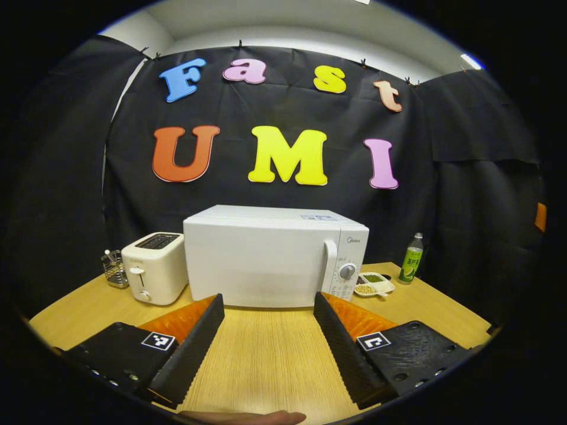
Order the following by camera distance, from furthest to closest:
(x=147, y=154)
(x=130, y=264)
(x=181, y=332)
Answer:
1. (x=147, y=154)
2. (x=130, y=264)
3. (x=181, y=332)

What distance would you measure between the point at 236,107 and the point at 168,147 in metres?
0.36

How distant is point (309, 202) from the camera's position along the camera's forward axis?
0.80 metres

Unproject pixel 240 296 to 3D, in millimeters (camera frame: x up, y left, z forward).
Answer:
(-212, 95, 376)

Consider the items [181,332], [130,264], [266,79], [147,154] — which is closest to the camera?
[181,332]

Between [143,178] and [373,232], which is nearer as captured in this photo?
[143,178]

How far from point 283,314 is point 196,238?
0.28 m

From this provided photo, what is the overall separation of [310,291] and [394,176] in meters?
0.77

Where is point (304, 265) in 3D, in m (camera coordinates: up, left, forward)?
(-0.124, -0.045, 0.377)

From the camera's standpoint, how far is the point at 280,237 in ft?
1.19

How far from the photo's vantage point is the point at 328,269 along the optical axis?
359 millimetres

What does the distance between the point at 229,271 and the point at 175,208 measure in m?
0.50

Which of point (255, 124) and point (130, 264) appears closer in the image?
point (130, 264)

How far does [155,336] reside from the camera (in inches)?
2.24

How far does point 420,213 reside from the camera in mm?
853

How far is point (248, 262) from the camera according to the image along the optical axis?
36.2 centimetres

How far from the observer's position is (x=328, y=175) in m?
0.80

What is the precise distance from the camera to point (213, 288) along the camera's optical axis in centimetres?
36.5

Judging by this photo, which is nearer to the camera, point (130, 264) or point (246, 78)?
point (130, 264)

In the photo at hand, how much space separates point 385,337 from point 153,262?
411 mm

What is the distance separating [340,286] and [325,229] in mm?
172

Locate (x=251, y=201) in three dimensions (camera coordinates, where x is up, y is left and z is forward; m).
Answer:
(0.051, 0.132, 0.768)

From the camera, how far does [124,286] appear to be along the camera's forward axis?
342 mm
